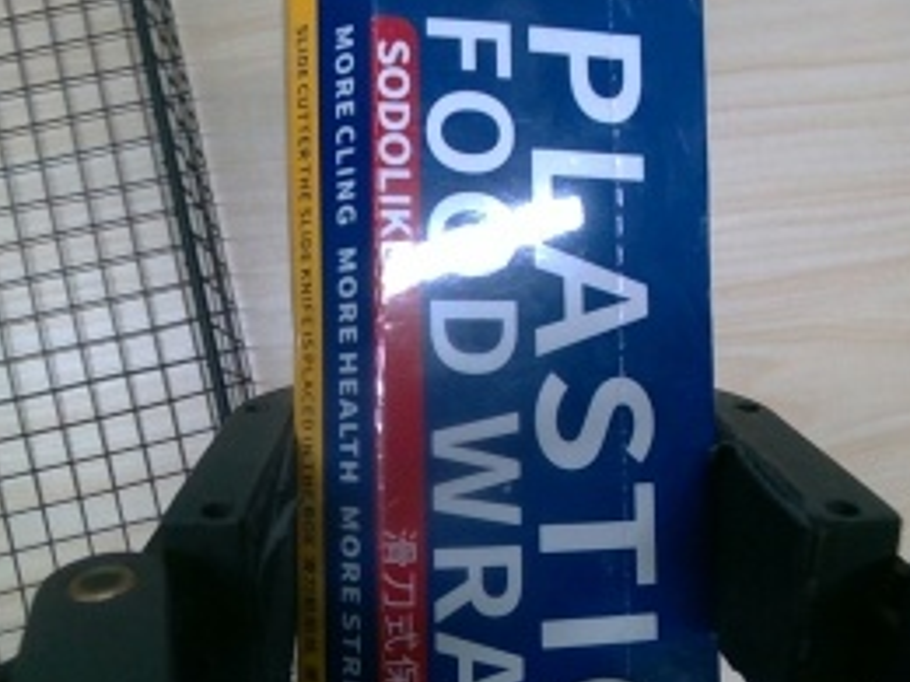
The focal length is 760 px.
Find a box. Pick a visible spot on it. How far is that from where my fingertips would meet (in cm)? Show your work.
Where the fingertips would meet: at (485, 446), depth ≈ 11.4 cm
Box: at (509, 666), depth ≈ 8.2 cm
Forward = object depth - fingertip depth = 8.2 - 11.4 = -3.2 cm
Right of the fingertips ≈ 0.0 cm
Down from the fingertips ≈ 2.2 cm
Straight-line distance = sqrt(forward^2 + right^2 + down^2) = sqrt((-3.2)^2 + 0.0^2 + 2.2^2) = 3.9 cm
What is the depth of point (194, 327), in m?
0.270
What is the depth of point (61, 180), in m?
0.266
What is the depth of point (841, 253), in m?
0.289
